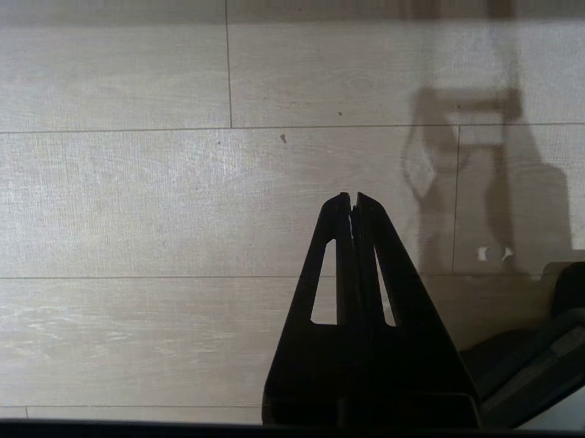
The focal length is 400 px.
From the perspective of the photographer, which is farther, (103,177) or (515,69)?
(103,177)

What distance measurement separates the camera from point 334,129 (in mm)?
497

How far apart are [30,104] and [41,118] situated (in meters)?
0.021

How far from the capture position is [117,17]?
0.498m

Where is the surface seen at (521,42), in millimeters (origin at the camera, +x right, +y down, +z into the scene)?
(277, -213, 459)

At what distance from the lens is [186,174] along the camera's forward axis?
0.524 metres

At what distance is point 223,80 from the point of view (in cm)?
49.9

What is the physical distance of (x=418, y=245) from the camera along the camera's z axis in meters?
0.513

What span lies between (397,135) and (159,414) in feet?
1.697

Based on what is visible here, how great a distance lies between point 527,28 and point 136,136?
19.67 inches

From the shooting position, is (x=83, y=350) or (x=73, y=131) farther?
(x=83, y=350)

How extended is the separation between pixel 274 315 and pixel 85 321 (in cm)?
26.8

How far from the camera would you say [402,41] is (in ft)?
1.549

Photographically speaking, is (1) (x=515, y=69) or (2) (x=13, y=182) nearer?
(1) (x=515, y=69)

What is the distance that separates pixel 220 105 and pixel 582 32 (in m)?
0.447

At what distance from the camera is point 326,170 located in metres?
0.507

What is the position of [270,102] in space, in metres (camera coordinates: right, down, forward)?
(-0.025, -0.146, 0.499)

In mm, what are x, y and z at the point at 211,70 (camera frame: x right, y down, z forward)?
(-99, -185, 499)

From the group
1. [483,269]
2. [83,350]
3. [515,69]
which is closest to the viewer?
[515,69]

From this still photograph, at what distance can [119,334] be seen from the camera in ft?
1.871

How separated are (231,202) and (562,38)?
0.453 metres

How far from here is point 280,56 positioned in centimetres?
48.9

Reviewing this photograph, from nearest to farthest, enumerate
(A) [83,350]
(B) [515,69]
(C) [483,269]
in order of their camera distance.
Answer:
(B) [515,69] < (C) [483,269] < (A) [83,350]
